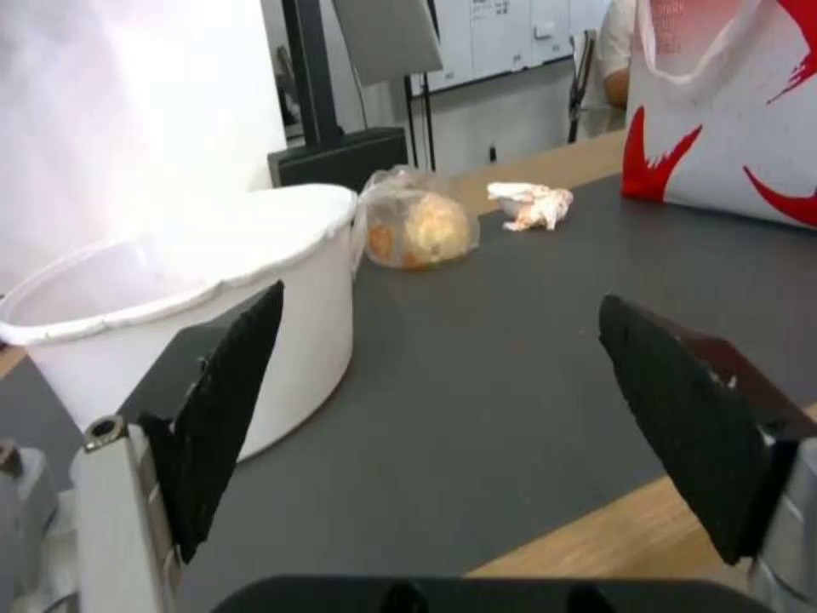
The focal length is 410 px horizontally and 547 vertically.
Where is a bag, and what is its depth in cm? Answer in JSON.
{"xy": [421, 228], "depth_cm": 44.8}
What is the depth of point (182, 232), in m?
0.371
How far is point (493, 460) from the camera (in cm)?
22.8
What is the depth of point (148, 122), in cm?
68.0
